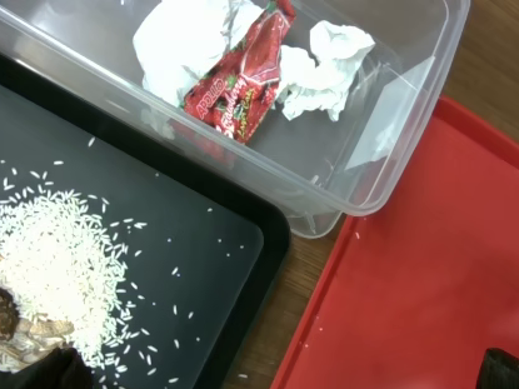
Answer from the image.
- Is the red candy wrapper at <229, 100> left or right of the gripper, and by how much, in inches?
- left 1.6 inches
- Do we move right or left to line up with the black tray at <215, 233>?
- left
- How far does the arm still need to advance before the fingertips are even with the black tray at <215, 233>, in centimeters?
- ~20.4 centimeters
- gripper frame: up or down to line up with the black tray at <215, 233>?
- down
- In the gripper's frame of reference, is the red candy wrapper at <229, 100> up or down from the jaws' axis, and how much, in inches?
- up 0.9 inches
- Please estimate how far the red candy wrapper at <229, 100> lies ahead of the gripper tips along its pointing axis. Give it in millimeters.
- ~237 millimeters
